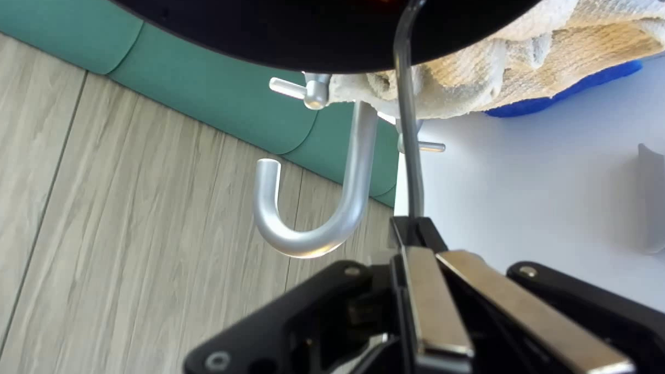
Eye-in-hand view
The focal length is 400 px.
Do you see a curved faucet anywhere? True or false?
True

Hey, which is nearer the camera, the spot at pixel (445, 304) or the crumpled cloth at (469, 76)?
spot at pixel (445, 304)

